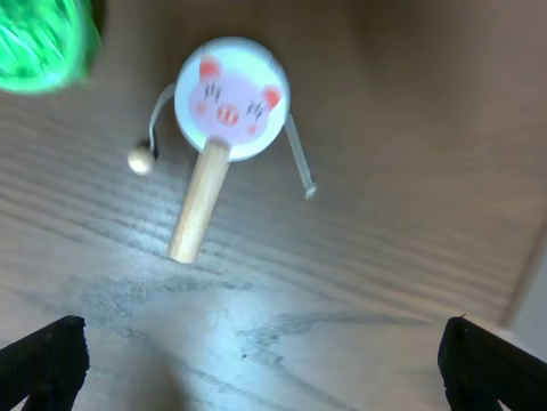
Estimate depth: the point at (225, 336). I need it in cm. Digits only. 20.8
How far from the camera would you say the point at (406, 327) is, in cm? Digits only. 22.1
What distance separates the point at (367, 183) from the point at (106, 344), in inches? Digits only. 6.6
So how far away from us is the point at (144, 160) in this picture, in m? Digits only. 0.167
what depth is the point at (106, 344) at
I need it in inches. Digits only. 7.9
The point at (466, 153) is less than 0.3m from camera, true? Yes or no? yes
